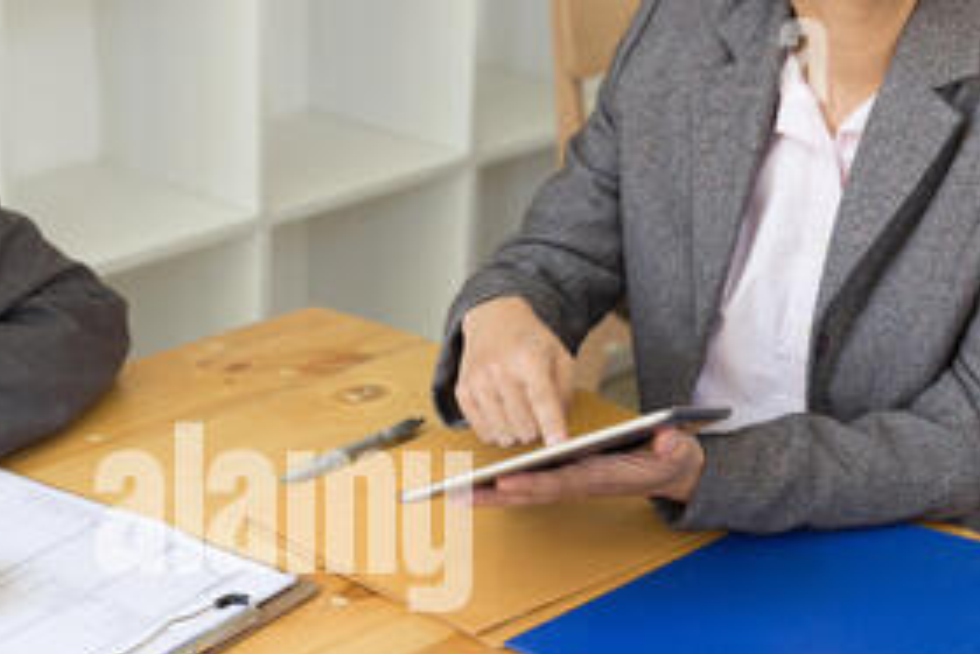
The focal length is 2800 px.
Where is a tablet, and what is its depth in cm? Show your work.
Pixel: (575, 449)
Edges: (404, 498), (729, 410)
Size in the image = √((729 - 404)² + (498 - 410)²) = 337 px
True size ≈ 23.0 cm
Depth = focal length × true size / size in the image = 2800 × 23.0 / 337 = 191.1 cm
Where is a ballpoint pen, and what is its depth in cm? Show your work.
Pixel: (358, 449)
Edges: (285, 480), (425, 421)
Size in the image = √((425 - 285)² + (480 - 421)²) = 152 px
True size ≈ 11.9 cm
Depth = focal length × true size / size in the image = 2800 × 11.9 / 152 = 219.2 cm
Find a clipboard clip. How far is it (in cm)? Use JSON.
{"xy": [187, 648], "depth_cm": 187.1}
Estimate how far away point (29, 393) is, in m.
2.186
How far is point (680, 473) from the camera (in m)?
1.986
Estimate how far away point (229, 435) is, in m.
2.204
